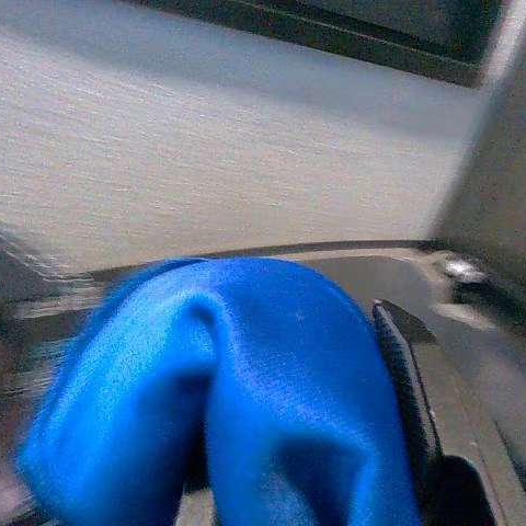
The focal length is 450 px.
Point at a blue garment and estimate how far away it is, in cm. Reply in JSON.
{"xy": [266, 384], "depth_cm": 6.2}
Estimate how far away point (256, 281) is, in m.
0.077
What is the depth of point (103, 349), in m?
0.073
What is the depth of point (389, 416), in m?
0.067
